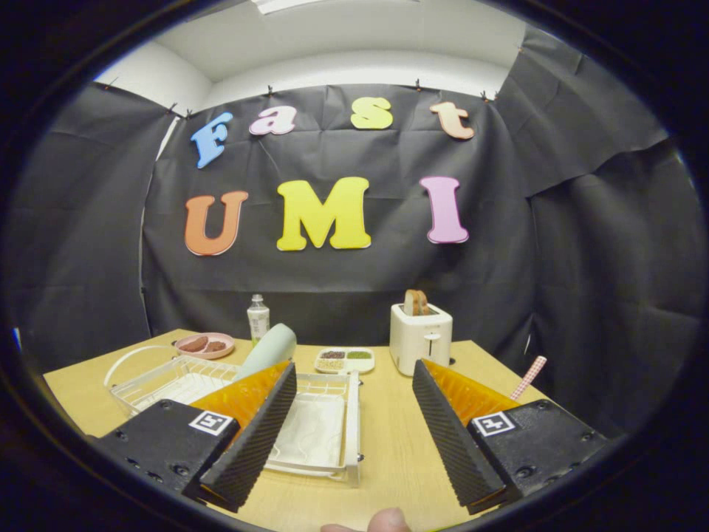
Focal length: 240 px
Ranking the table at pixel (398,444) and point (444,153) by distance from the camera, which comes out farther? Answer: point (444,153)
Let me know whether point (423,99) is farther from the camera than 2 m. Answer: no
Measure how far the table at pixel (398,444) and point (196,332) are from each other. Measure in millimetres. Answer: 890 mm
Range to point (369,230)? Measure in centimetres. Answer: 78.8 cm
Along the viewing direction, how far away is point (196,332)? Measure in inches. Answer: 30.5 in
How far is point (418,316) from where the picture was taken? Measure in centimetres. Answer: 52.5 cm
